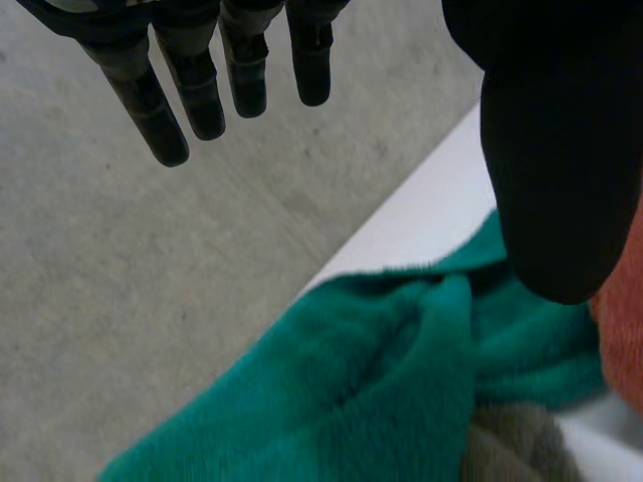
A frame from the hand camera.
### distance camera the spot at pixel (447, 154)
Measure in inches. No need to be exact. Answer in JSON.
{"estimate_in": 26}

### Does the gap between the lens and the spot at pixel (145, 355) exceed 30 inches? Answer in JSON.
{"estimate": false}

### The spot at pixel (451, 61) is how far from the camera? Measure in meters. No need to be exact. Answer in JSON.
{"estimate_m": 0.75}

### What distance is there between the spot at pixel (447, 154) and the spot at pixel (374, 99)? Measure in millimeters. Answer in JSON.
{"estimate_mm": 158}

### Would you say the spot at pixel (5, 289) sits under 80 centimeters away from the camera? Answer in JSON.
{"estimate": true}

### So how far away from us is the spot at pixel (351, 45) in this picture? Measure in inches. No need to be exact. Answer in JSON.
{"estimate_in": 26}

